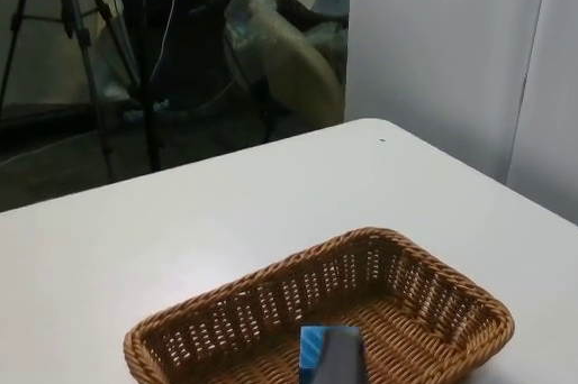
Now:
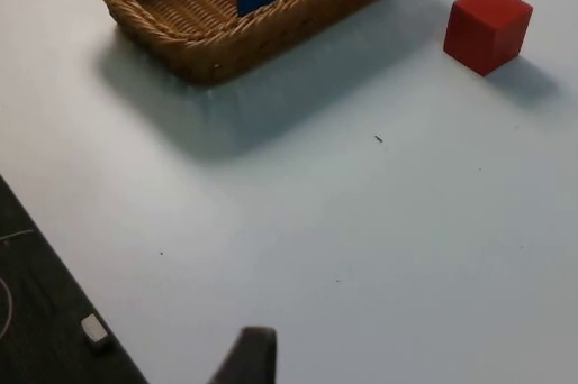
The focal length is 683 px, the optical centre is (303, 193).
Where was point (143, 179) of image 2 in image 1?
out of view
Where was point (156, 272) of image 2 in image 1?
out of view
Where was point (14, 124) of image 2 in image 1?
out of view
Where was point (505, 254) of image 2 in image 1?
out of view
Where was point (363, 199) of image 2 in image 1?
out of view
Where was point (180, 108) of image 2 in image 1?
out of view
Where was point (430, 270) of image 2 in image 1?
out of view
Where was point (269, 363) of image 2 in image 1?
on the gripper
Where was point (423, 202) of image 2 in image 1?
out of view
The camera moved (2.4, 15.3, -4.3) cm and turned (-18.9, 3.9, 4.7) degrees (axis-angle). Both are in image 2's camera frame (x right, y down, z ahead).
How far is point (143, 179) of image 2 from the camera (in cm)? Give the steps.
In image 1: out of view, so can't triangulate
Depth by eye ≈ 51.9 cm
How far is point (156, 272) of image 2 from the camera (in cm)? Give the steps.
In image 1: out of view, so can't triangulate
Depth by eye ≈ 46.2 cm
